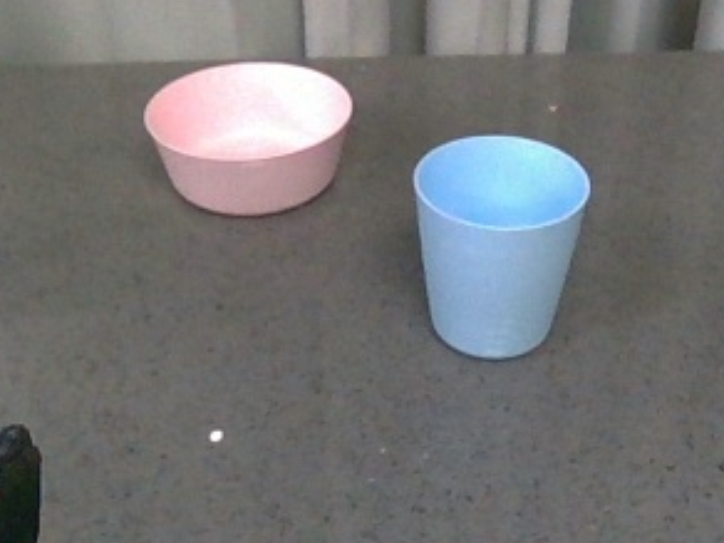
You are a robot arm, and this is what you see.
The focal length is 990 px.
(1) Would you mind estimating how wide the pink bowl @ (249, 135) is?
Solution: 11.3 cm.
